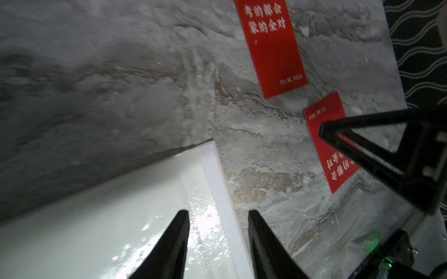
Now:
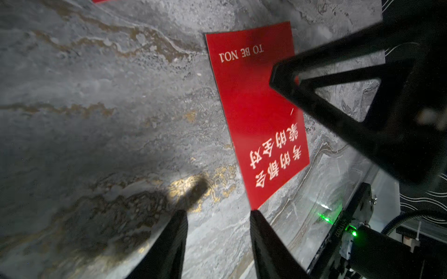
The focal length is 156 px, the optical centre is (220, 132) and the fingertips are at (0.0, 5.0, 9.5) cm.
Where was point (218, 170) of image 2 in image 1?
[294, 175]
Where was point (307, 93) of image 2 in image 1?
[349, 146]
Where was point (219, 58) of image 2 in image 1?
[308, 118]
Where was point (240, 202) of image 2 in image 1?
[304, 197]
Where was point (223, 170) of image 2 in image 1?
[296, 176]
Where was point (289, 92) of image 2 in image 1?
[334, 143]
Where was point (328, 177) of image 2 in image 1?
[364, 208]
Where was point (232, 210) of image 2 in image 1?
[299, 200]
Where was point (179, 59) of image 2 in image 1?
[285, 119]
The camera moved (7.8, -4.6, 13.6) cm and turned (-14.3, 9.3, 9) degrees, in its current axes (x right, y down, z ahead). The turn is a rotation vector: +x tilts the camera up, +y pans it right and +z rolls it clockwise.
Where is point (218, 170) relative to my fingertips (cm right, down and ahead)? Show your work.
In image 1: (294, 175)
Lens distortion: small
Without the rotation = (294, 175) rotated by (14.3, -9.3, -9) degrees = (266, 125)
Parallax in x = 266 - 218 = 48 px
Pixels from centre = 266 - 220 = 46 px
Depth = (focal length * move right - pixels from centre * move ahead) / parallax = (156 * 7.8 - 46 * 13.6) / 48 = (1216.8 - 625.6) / 48 = 591.2 / 48 = 12.3 cm
Right of the camera ≈ -0.1 cm
Down from the camera ≈ 2.8 cm
Offset = (right, down, depth) - fingertips = (-0.1, 2.8, 12.3) - (0.0, 5.0, 9.5) = (-0.1, -2.2, 2.8) cm
Between the fingers? no
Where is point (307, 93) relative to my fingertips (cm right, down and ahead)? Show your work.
In image 1: (349, 146)
Lens distortion: small
Without the rotation = (349, 146) rotated by (14.3, -9.3, -9) degrees = (311, 91)
Parallax in x = 311 - 307 = 4 px, too small to triangulate
Depth ≈ 8.8 cm
Right of the camera ≈ 4.9 cm
Down from the camera ≈ -2.0 cm
Offset = (right, down, depth) - fingertips = (4.9, -2.0, 8.8) - (0.0, 5.0, 9.5) = (4.9, -7.0, -0.7) cm
Between the fingers? no
